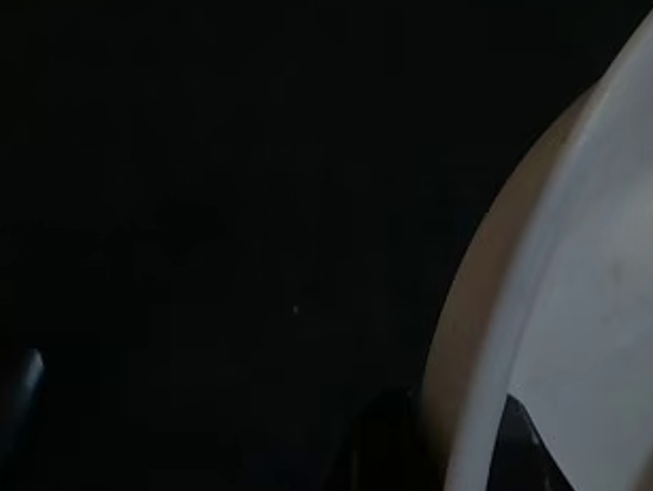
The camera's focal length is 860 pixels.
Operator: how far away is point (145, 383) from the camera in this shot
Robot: 63.6 centimeters
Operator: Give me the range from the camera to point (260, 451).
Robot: 65.9 centimeters
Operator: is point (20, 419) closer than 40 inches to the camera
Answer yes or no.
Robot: yes
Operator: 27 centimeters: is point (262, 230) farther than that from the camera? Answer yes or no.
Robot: yes
